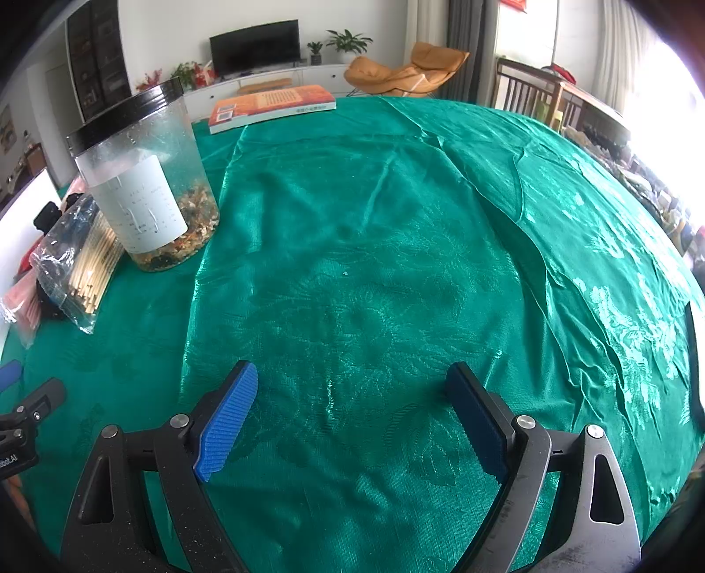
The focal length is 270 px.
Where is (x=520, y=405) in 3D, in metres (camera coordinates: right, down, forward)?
(0.086, 0.057, 0.108)

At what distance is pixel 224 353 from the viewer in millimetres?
131

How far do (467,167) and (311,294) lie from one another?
0.727 feet

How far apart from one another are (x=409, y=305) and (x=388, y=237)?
0.057m

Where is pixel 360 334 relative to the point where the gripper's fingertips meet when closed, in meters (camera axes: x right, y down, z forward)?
(0.004, -0.014, 0.009)

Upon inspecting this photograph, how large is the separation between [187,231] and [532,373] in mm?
237

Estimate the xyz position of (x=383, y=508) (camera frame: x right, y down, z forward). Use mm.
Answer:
(14, 90, 86)

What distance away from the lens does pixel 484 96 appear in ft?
6.104

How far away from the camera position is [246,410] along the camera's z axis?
0.101 meters

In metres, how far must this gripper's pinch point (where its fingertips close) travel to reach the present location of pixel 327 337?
0.020

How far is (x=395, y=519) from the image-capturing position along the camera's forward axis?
0.082 meters

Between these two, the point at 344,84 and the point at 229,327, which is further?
the point at 344,84

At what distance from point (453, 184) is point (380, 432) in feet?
0.706

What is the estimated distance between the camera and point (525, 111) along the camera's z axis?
1.596 m

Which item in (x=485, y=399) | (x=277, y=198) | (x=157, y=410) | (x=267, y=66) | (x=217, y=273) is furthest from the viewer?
(x=267, y=66)

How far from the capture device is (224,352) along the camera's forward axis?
0.132 metres

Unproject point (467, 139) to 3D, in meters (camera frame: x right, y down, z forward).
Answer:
(0.168, -0.217, 0.318)

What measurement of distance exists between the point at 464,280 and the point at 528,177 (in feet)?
0.713

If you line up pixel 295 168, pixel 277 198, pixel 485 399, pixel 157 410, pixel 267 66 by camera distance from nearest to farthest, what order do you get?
pixel 485 399 < pixel 157 410 < pixel 277 198 < pixel 295 168 < pixel 267 66

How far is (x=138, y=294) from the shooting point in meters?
0.156

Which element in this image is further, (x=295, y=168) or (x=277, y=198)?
(x=295, y=168)

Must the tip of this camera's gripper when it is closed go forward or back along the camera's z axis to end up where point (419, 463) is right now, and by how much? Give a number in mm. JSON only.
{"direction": "back", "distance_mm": 32}

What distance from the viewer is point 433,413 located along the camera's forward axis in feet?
0.366

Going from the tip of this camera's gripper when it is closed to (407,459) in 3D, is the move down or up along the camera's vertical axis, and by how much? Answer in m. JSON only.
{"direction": "down", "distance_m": 0.036}

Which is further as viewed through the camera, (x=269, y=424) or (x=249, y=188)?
(x=249, y=188)

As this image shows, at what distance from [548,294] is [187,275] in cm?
24.8

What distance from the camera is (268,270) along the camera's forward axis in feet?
0.545
